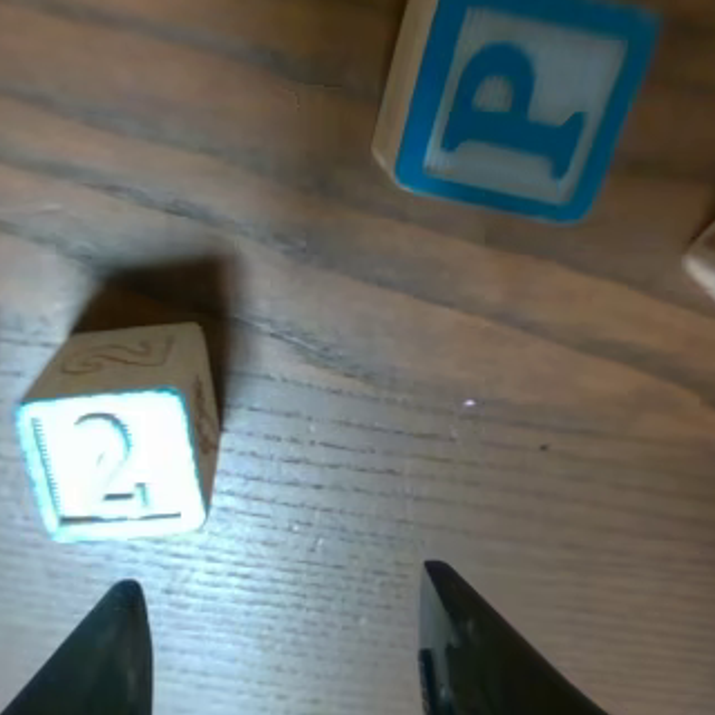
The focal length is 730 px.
Input: Give the depth of the blue-edged block at [521, 54] relative to the camera. Tell me briefly.
Output: Around 9.7 centimeters.
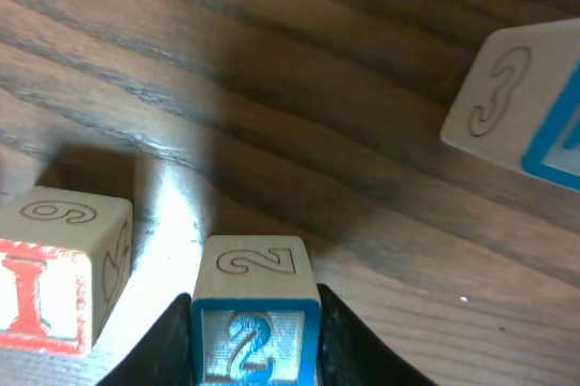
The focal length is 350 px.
Input: Give the depth of the block at [43, 252] relative to the camera. Tell me briefly.
Output: Around 7.3 centimeters.
